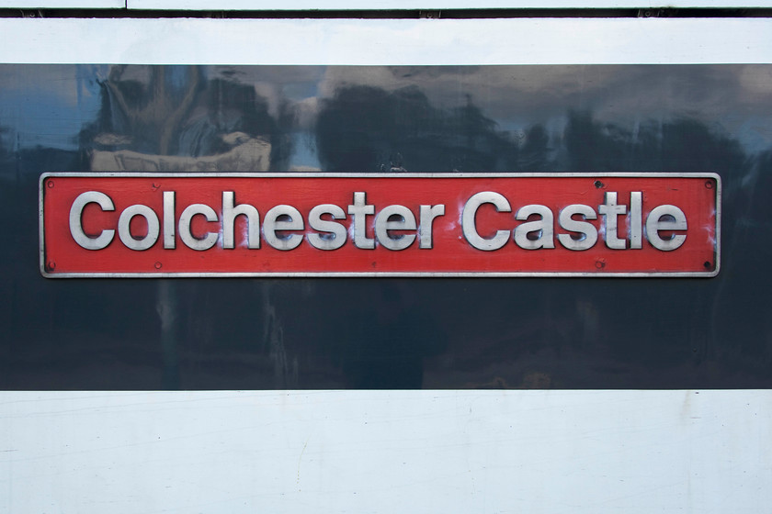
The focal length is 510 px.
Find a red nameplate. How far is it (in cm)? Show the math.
Position in the image: (380, 224)
Edge pixels: (40, 224), (716, 224)
Span in the image = 716 - 40 = 676 px
Physical span ≈ 163.5 cm
Distance from the camera = focal length · physical span / span in the image = 510 · 163.5 / 676 = 123.4 cm
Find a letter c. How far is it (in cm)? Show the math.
Position in the image: (78, 220)
Edge pixels: (89, 191), (90, 249)
Span in the image = √((90 - 89)² + (249 - 191)²) = 58 px
Physical span ≈ 14.0 cm
Distance from the camera = focal length · physical span / span in the image = 510 · 14.0 / 58 = 123.1 cm
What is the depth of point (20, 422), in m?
1.248
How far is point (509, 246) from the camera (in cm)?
124.3
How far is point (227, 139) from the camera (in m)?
1.255
